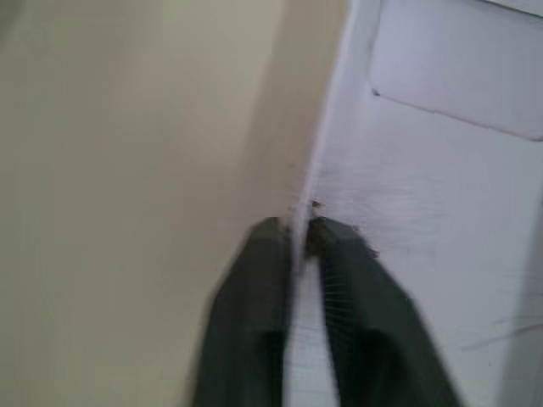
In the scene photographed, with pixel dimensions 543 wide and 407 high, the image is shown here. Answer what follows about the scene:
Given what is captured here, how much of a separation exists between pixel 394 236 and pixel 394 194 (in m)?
0.014

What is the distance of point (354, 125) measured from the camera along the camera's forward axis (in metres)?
0.108

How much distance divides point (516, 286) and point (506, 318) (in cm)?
1.1

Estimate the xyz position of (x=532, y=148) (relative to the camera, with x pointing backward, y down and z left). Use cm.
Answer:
(-11.4, -1.9, -9.2)

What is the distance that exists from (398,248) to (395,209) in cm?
1.2

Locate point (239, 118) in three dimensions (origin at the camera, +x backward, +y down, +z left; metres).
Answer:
(-0.113, -0.029, 0.009)

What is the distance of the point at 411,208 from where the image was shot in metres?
0.108

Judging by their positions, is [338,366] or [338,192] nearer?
[338,366]

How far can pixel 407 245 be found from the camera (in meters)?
0.108

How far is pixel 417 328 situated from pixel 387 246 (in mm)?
47

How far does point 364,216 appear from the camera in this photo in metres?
0.107

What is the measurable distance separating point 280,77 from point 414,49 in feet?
0.152

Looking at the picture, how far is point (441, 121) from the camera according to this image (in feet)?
0.368

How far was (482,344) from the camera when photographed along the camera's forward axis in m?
0.108

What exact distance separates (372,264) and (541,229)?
80 millimetres

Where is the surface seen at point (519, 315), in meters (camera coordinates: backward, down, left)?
(-0.108, 0.037, -0.083)

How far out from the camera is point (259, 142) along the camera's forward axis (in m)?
0.112

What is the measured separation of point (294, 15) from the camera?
0.375 ft

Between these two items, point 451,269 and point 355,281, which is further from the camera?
point 451,269

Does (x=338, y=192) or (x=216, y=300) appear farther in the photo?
(x=338, y=192)

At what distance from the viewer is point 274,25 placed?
0.115 metres
